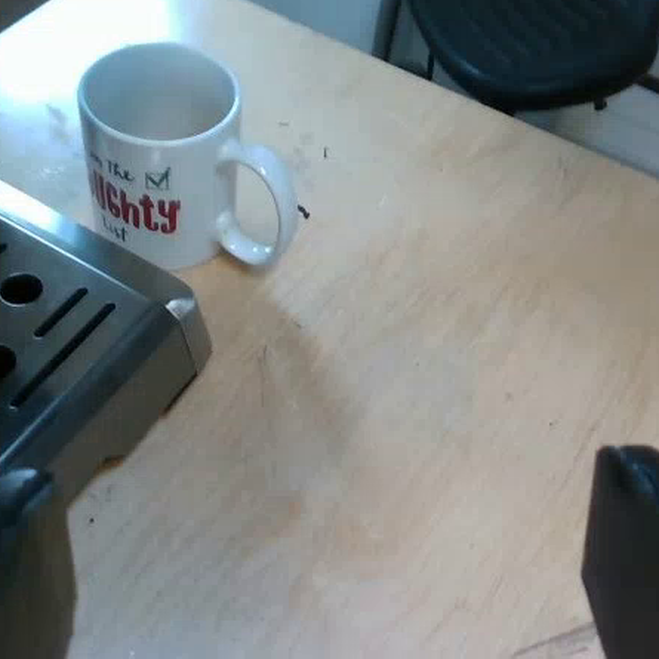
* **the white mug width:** 0.088 meters
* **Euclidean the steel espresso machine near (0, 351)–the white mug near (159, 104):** 0.178 meters
